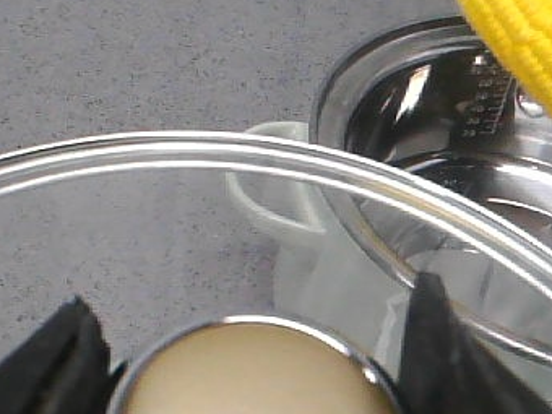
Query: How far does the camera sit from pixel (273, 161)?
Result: I'd say 211mm.
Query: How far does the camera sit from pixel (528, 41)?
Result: I'd say 315mm.
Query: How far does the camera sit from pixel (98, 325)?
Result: I'd say 114mm.
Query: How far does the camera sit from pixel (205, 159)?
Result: I'd say 210mm.
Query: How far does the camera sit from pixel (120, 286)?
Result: I'd say 448mm.
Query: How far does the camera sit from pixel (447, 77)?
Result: I'd say 431mm.
